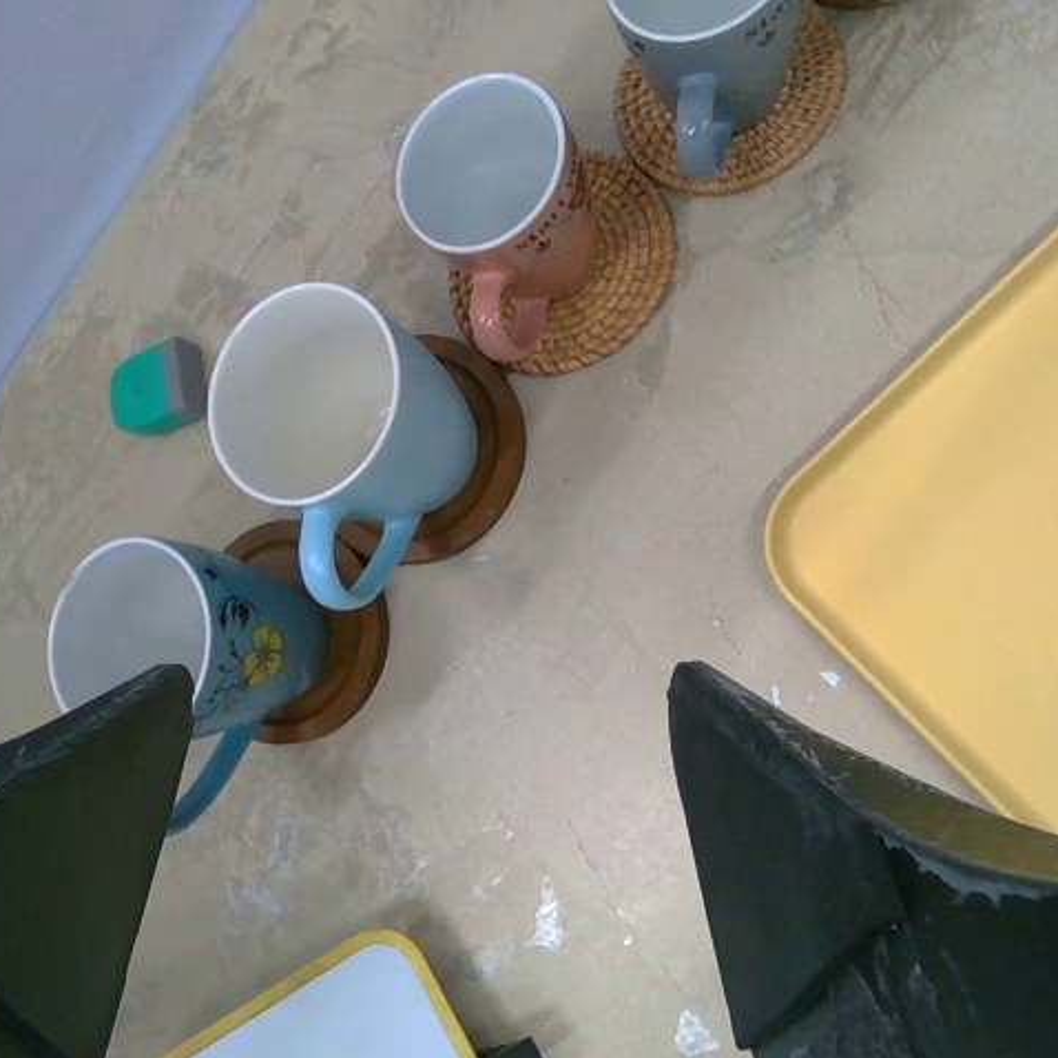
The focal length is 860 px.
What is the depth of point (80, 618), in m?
0.349
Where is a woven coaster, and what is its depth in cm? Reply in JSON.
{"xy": [594, 322], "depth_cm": 38.4}
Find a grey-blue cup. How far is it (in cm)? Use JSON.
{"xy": [713, 56], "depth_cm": 29.7}
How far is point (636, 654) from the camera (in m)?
0.365
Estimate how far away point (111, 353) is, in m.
0.504
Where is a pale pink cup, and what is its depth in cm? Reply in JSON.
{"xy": [492, 189], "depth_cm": 35.8}
